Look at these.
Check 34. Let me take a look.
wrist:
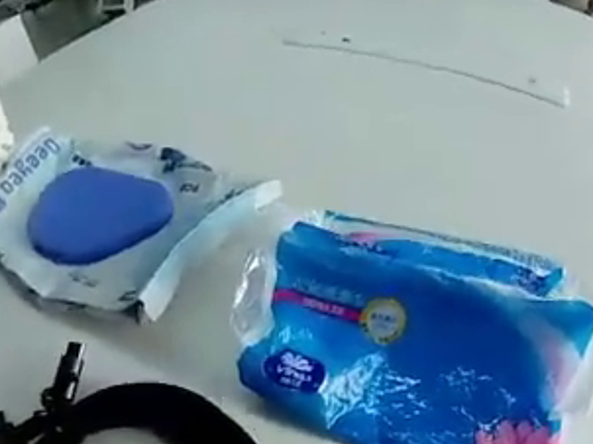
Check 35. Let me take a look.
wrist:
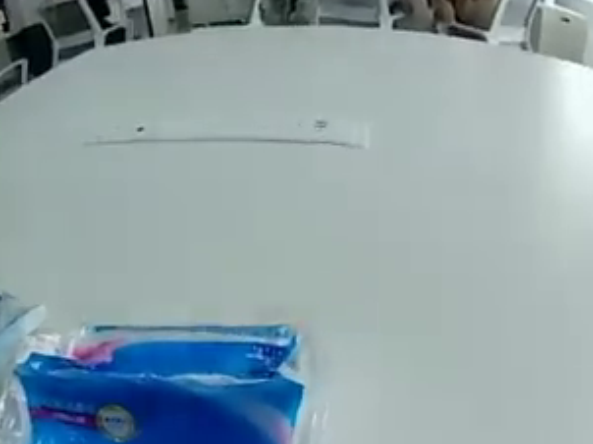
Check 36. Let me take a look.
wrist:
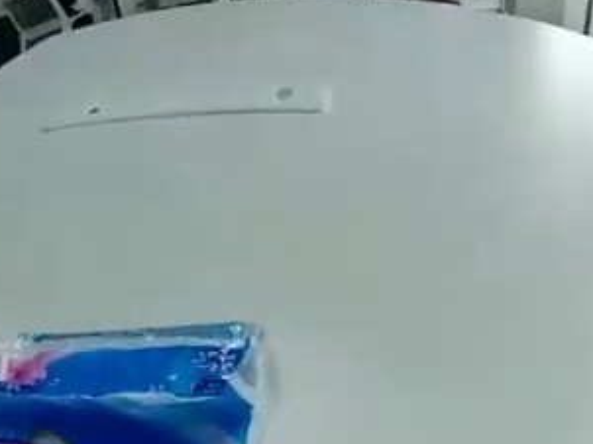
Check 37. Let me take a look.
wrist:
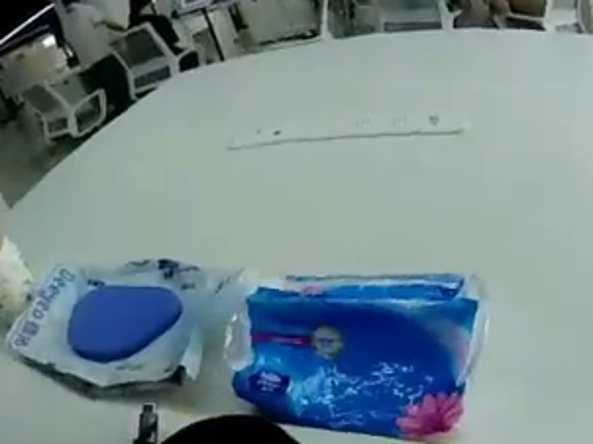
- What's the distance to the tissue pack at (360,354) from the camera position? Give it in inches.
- 7.9 inches
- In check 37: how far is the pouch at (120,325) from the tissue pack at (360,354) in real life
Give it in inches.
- 7.2 inches
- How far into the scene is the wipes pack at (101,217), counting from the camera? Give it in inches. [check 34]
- 8.6 inches
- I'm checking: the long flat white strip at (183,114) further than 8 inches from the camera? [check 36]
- yes
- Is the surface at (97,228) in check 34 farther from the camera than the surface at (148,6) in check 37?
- no
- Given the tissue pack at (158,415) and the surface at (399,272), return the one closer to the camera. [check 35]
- the tissue pack at (158,415)
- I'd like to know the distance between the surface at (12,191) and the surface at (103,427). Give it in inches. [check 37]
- 154.1 inches
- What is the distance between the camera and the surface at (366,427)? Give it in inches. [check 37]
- 7.3 inches
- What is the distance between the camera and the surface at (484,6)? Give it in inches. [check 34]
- 22.3 inches
